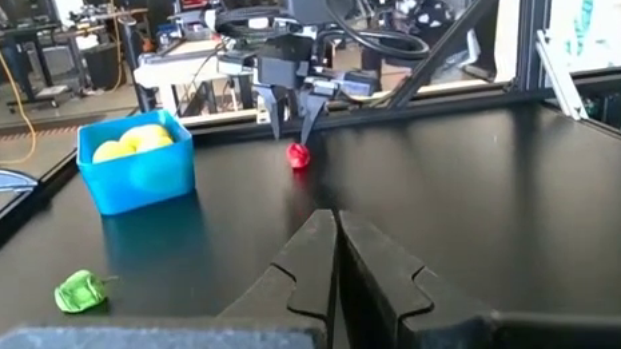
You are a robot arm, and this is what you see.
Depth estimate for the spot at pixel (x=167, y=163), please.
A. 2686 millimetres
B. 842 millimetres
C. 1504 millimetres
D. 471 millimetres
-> D
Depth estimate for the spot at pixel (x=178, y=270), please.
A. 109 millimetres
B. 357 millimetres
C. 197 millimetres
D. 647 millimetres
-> B
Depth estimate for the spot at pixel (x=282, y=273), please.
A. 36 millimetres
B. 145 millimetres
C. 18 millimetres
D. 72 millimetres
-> D
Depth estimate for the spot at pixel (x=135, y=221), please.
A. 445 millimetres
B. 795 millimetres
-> A
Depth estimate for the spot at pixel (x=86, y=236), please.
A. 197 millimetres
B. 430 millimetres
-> B
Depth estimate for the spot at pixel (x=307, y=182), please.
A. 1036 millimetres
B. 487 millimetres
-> B
